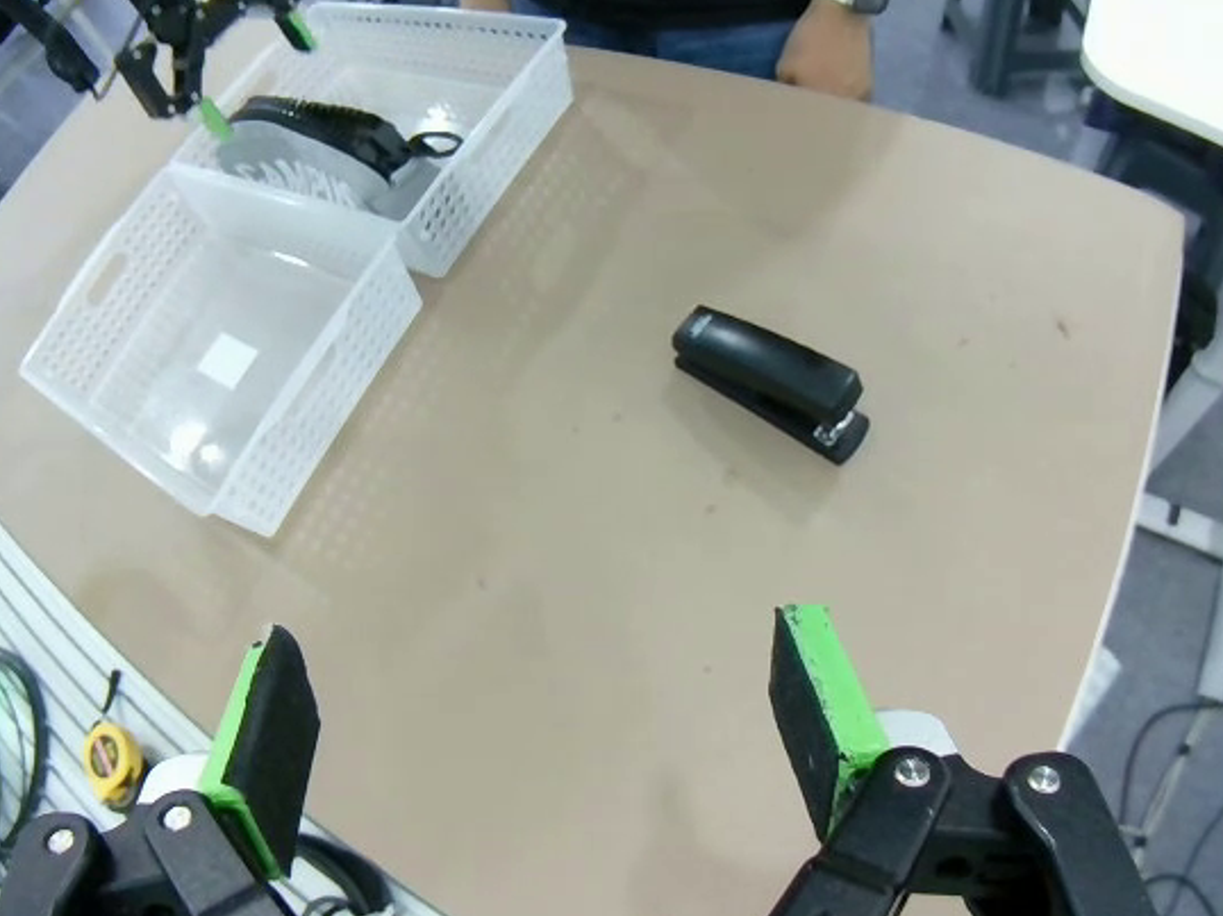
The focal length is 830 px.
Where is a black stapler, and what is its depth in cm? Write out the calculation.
Position in the image: (780, 378)
Edges: (687, 320), (868, 431)
Size in pixels = √((868 − 687)² + (431 − 320)²) = 212 px
Actual size ≈ 11.8 cm
Depth = focal length × actual size ÷ size in pixels = 830 × 11.8 ÷ 212 = 46.2 cm
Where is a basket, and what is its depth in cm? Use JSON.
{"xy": [219, 337], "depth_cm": 58.5}
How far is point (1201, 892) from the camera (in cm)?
95.3
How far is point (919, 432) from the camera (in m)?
0.447
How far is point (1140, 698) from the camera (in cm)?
111.5
